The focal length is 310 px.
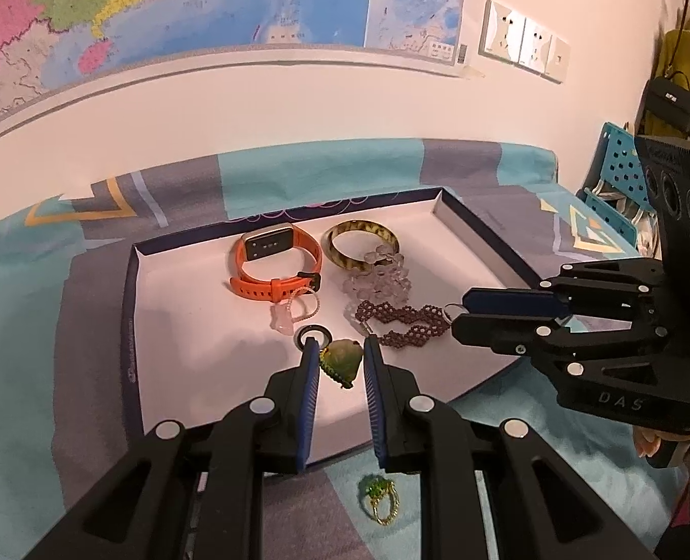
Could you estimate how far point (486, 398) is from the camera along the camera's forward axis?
17.9 cm

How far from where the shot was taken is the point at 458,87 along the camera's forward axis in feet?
1.127

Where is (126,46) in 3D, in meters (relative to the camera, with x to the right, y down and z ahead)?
(-0.196, -0.207, 0.166)

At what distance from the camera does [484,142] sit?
419mm

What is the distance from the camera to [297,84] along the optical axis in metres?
0.272

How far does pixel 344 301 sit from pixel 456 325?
0.297 ft

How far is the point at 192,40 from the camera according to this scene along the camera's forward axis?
0.195m

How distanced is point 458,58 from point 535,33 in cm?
18.0

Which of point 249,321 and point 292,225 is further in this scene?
point 292,225

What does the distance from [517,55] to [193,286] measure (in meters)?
0.522

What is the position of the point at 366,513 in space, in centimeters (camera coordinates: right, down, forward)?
(1.1, 12.0, 12.7)

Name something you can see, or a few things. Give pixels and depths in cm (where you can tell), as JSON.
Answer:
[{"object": "black ring", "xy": [313, 333]}, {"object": "clear bead bracelet", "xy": [380, 279]}, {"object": "green stone", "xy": [378, 492], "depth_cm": 13.4}, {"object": "map", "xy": [159, 5]}, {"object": "white tray", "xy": [195, 345], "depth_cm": 18.3}, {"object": "green pendant", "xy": [343, 358], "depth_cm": 12.6}]

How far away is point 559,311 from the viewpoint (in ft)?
0.448

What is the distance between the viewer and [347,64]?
0.275 metres

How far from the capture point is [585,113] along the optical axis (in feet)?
1.583

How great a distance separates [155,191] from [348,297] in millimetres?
219

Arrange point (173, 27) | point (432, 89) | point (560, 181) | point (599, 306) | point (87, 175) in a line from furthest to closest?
point (560, 181) → point (432, 89) → point (87, 175) → point (173, 27) → point (599, 306)

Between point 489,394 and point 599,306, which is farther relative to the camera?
point 489,394
